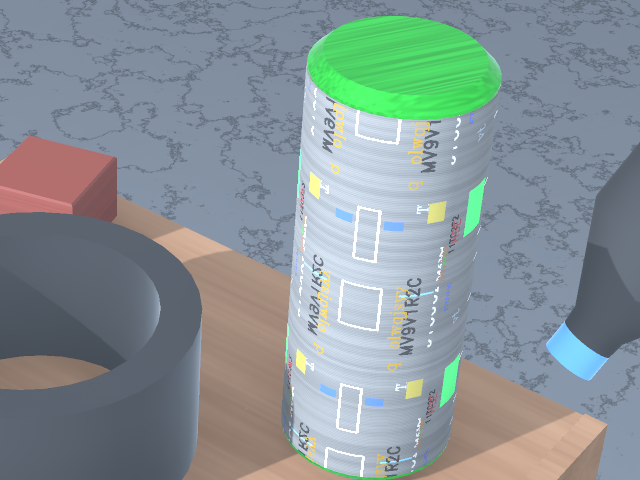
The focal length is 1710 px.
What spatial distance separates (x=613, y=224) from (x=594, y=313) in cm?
5.2

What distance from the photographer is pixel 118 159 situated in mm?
2812

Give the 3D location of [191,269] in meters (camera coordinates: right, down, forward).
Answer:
(-0.045, 0.010, 0.602)

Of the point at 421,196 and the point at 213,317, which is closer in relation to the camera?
the point at 421,196

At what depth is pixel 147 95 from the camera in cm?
299.3

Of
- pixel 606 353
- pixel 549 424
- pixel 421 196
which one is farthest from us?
pixel 606 353

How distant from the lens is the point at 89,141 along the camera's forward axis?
285.3cm

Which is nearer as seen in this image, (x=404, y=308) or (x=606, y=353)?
(x=404, y=308)

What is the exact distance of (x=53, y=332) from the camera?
0.551 m

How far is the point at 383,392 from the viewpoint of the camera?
493 millimetres

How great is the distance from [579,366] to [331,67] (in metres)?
0.470

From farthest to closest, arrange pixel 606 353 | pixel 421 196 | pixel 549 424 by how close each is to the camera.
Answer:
pixel 606 353 → pixel 549 424 → pixel 421 196

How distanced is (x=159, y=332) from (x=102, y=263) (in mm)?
48

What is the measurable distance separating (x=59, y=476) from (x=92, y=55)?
105.53 inches

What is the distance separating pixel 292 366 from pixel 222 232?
2153 mm

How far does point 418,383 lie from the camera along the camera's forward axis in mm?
494

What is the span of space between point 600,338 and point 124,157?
2.001 meters

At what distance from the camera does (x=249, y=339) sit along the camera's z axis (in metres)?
0.571

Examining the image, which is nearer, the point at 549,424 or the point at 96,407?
the point at 96,407

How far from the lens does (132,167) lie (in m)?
2.795

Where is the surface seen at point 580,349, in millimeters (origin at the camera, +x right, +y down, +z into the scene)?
(135, 57, 886)

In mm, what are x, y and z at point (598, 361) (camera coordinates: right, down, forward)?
(145, 63, 890)

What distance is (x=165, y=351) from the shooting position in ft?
1.592
